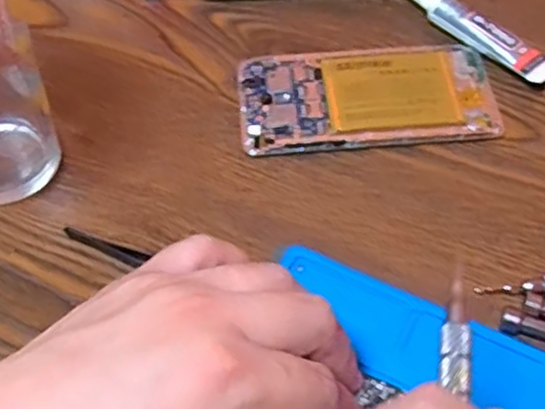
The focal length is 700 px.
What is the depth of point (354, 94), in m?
0.392
